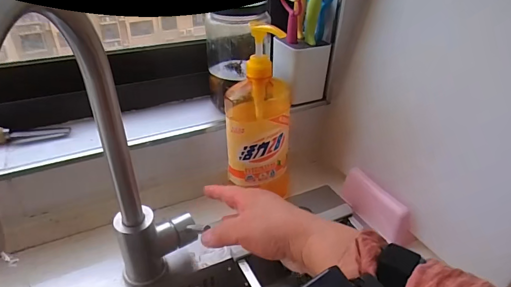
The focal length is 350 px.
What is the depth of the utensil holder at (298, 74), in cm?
61.0
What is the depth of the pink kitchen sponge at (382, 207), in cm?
52.7
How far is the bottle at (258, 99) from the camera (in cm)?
50.3
